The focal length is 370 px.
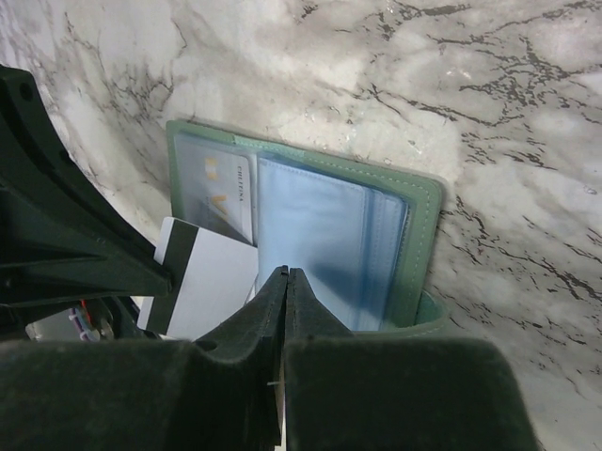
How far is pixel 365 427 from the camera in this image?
0.029 m

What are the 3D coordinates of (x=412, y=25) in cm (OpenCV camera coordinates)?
(3.4, -6.3, 11.4)

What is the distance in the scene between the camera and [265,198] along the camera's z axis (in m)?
0.168

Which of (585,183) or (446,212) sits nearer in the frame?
(585,183)

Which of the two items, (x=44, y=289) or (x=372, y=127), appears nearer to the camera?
(x=372, y=127)

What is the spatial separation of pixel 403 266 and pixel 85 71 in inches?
11.21

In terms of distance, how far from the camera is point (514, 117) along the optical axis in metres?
0.103

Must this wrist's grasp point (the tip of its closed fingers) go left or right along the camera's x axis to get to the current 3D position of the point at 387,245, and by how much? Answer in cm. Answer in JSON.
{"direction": "right", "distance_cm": 3.6}

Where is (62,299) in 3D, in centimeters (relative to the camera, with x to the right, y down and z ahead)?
(-12.0, 3.5, 18.2)

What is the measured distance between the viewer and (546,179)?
10.2cm

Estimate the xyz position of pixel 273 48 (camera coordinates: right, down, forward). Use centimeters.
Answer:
(-1.3, -7.5, 15.3)

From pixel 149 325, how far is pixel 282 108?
5.69 inches

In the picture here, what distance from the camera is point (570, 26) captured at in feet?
0.294

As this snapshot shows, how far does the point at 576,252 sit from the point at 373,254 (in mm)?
63

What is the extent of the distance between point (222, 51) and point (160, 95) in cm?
6.6

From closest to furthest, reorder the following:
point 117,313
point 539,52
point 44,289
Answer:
1. point 539,52
2. point 44,289
3. point 117,313

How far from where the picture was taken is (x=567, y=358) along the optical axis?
111 millimetres

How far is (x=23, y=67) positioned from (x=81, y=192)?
31.0 centimetres

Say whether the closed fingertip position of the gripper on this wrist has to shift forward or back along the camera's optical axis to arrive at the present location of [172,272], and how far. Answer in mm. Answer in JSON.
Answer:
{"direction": "forward", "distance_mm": 48}

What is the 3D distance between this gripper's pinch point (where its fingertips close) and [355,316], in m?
0.034

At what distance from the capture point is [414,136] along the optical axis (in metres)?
0.124

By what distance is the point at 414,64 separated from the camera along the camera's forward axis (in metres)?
0.117

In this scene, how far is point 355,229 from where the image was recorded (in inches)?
5.59

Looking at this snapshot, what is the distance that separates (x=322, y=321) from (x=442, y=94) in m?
0.079

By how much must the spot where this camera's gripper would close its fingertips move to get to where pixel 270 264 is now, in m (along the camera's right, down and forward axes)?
(-0.011, -0.002, 0.032)

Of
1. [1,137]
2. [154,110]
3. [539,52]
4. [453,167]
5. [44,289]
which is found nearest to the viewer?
[539,52]
